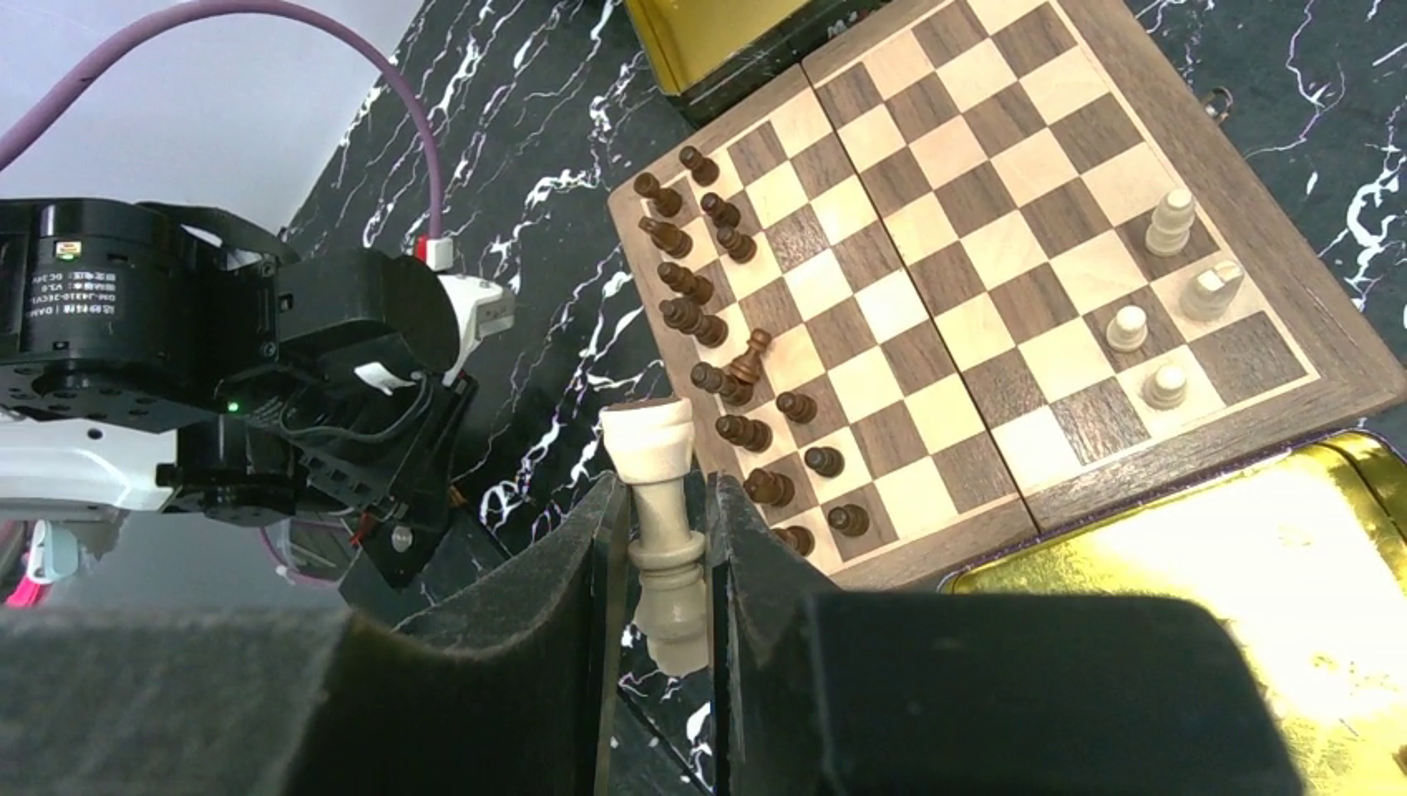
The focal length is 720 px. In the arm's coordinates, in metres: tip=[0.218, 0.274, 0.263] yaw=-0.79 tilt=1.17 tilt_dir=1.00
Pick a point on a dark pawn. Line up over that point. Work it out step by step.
Dark pawn: pixel (847, 518)
Spot straight below the gripper: (666, 490)
Offset right in the image ≈ -0.024 m (measured in the arm's xy plane; from this camera angle, the point appears right of the landing spot)
Offset up in the image ≈ 0.011 m (measured in the arm's xy plane; from this camera angle, the point appears below the landing spot)
Image right, in the arm's axes = (cos(yaw), sin(yaw)) = (cos(-0.79), sin(-0.79)) = (0.704, -0.710)
Image up, in the arm's axes = (-sin(yaw), cos(yaw)) = (0.710, 0.704)
Move = offset right × image right + offset up × image up = -0.024 × (0.704, -0.710) + 0.011 × (0.710, 0.704) = (-0.009, 0.025) m
Goal = tip + move = (0.218, 0.274) + (-0.009, 0.025) = (0.209, 0.299) m
Length of the move = √((-0.009)² + 0.025²) = 0.027 m
Lined up before moving (within 0.02 m)? 0.027 ≥ 0.02, so no
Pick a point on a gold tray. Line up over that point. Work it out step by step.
Gold tray: pixel (1273, 546)
Spot straight below the gripper: (666, 490)
Offset right in the image ≈ 0.145 m
Offset up in the image ≈ -0.007 m
Image right, in the arm's axes = (cos(yaw), sin(yaw)) = (cos(-0.79), sin(-0.79)) = (0.704, -0.710)
Image up, in the arm's axes = (-sin(yaw), cos(yaw)) = (0.710, 0.704)
Move = offset right × image right + offset up × image up = 0.145 × (0.704, -0.710) + (-0.007) × (0.710, 0.704) = (0.097, -0.108) m
Goal = tip + move = (0.218, 0.274) + (0.097, -0.108) = (0.315, 0.166) m
Length of the move = √(0.097² + (-0.108)²) = 0.145 m
Lined up before moving (within 0.02 m)? 0.145 ≥ 0.02, so no
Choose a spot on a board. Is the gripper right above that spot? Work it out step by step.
Board: pixel (823, 289)
Spot straight below the gripper: (666, 490)
Offset right in the image ≈ -0.032 m (measured in the arm's xy plane; from this camera angle, the point appears right of the landing spot)
Offset up in the image ≈ 0.132 m
Image right, in the arm's axes = (cos(yaw), sin(yaw)) = (cos(-0.79), sin(-0.79)) = (0.704, -0.710)
Image up, in the arm's axes = (-sin(yaw), cos(yaw)) = (0.710, 0.704)
Move = offset right × image right + offset up × image up = -0.032 × (0.704, -0.710) + 0.132 × (0.710, 0.704) = (0.071, 0.116) m
Goal = tip + move = (0.218, 0.274) + (0.071, 0.116) = (0.289, 0.390) m
Length of the move = √(0.071² + 0.116²) = 0.136 m
Lined up (within 0.02 m)? 0.136 ≥ 0.02, so no
